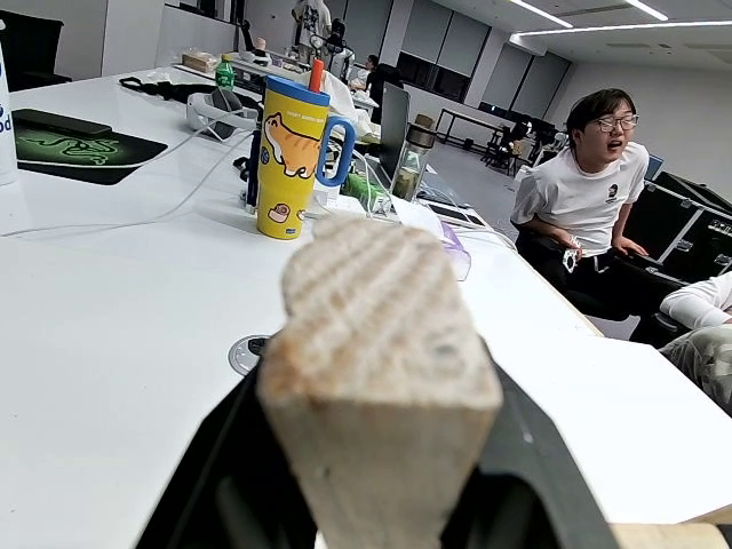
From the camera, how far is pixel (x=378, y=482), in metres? 0.062 metres
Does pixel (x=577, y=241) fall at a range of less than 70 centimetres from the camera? nope
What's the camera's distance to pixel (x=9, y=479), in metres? 0.190 metres
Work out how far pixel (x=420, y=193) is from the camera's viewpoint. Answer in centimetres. 94.2 centimetres
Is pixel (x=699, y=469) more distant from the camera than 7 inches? yep
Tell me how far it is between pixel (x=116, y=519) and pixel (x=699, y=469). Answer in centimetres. 52.5 centimetres
